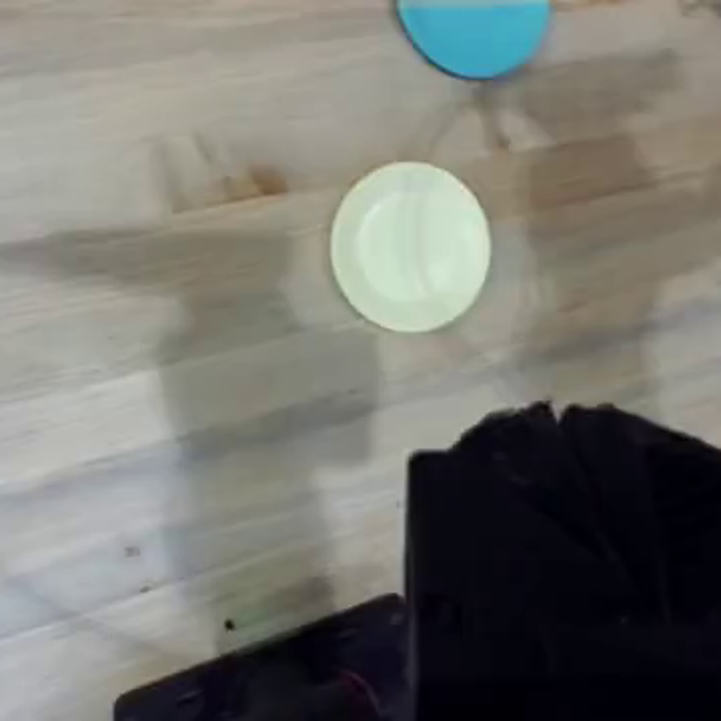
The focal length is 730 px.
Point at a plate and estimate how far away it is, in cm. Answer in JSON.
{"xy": [411, 229], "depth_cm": 50.1}
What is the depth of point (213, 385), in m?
0.470
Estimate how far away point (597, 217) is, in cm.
54.9
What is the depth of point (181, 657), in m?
0.478
